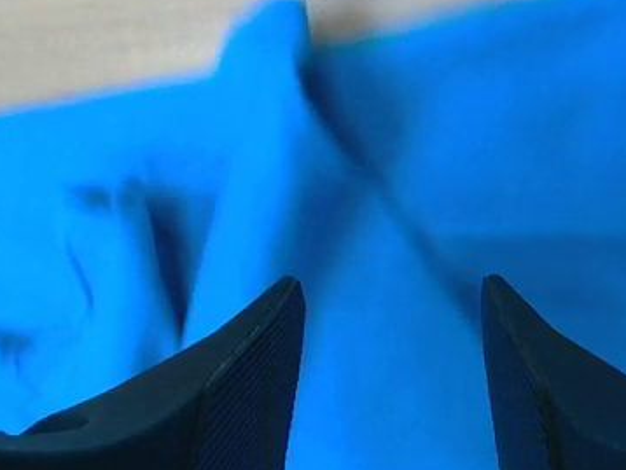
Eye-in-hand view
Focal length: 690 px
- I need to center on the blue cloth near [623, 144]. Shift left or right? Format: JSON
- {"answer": "right"}
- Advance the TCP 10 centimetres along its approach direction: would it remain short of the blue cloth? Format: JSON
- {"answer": false}
